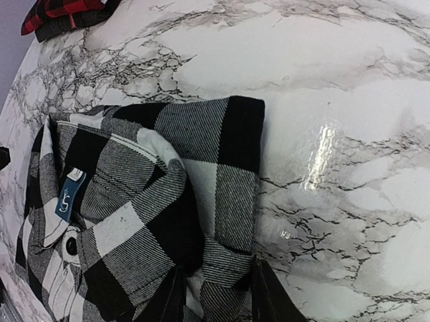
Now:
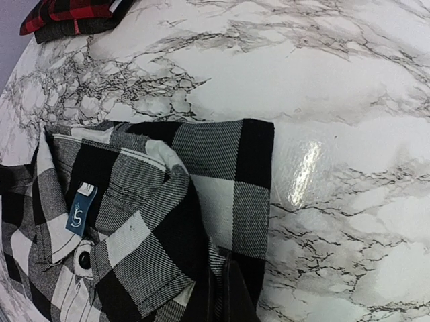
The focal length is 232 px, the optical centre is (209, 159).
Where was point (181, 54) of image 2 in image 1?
[169, 35]
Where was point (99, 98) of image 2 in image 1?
[93, 86]
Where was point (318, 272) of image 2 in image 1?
[314, 254]
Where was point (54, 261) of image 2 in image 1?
[45, 245]
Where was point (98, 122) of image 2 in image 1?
[91, 108]
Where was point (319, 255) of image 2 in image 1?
[315, 236]
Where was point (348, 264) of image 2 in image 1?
[348, 246]
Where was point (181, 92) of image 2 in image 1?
[168, 71]
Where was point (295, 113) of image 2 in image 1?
[284, 81]
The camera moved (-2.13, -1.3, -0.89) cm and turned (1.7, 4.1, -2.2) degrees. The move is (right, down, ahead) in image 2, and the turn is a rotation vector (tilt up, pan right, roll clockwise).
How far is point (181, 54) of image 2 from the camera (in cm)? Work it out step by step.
Match in image 1: (169, 35)
Lens distortion: too large to triangulate
Depth by eye ~ 20.5 cm
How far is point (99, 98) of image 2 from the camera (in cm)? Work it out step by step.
Match in image 1: (93, 86)
Lens distortion: too large to triangulate
Depth by eye ~ 22.7 cm
